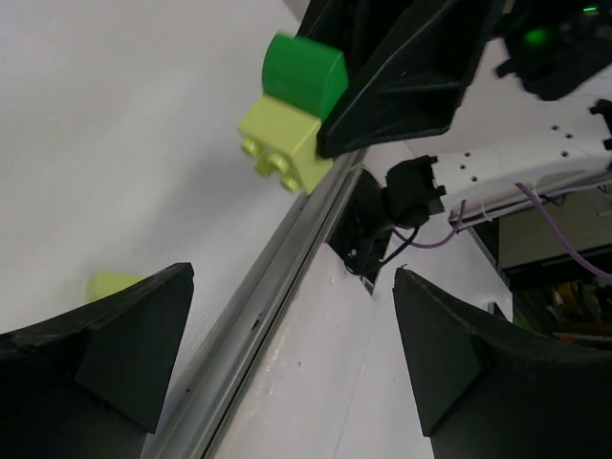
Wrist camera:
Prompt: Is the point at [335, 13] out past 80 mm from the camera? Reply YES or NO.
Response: YES

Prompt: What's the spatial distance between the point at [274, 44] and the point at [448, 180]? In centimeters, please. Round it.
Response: Around 39 cm, point to point.

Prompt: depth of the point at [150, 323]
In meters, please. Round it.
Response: The point at [150, 323] sits about 0.11 m away.

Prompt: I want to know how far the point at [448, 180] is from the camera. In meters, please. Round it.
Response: The point at [448, 180] sits about 0.49 m away.

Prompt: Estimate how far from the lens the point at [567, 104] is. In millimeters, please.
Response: Around 626 mm.

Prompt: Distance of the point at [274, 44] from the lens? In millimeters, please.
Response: It's 150 mm away.

